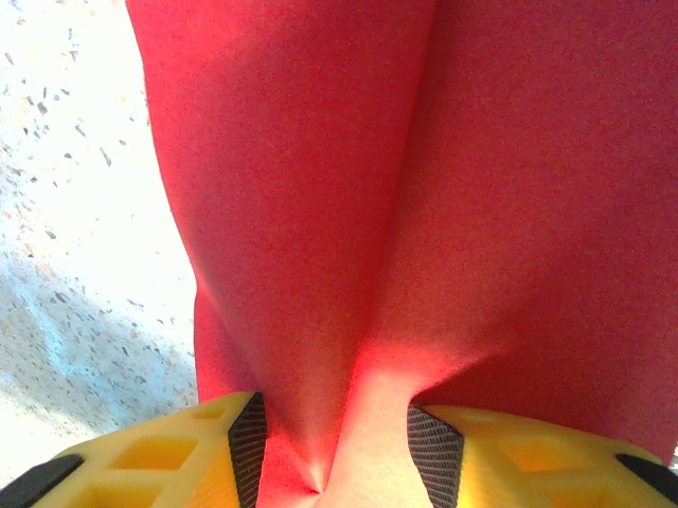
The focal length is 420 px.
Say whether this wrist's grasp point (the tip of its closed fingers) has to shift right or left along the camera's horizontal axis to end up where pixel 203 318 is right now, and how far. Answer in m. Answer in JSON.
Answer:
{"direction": "left", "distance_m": 0.034}

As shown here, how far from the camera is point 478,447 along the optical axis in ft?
0.213

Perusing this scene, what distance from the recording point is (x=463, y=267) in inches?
2.64

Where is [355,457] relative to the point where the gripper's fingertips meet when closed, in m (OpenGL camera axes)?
(0.002, -0.014, -0.008)

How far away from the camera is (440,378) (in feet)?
0.258

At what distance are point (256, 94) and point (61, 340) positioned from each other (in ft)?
0.452

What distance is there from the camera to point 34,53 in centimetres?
9.0

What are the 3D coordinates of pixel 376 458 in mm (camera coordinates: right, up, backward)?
(9, -48, -98)

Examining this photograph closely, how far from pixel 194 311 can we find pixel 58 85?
0.059 metres

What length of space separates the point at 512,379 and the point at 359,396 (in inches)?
1.27

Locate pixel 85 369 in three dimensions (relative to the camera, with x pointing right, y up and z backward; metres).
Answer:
(-0.097, -0.042, -0.156)

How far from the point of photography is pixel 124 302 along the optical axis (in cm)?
12.1

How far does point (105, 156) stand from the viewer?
96mm

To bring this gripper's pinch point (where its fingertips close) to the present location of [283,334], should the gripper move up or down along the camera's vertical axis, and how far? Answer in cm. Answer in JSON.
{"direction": "up", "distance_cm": 1.9}

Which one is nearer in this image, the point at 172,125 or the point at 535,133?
the point at 535,133

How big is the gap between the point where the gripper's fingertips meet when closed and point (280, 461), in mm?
30

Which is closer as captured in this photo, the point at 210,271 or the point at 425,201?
the point at 425,201

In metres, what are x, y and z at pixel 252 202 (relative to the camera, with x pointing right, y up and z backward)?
(-0.016, 0.010, -0.076)

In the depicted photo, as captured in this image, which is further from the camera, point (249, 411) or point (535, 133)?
point (249, 411)

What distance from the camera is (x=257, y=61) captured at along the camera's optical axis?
0.065m

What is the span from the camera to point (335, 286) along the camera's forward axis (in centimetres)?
7.7

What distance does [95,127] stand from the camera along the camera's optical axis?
3.65 inches

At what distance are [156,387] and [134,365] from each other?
0.010m
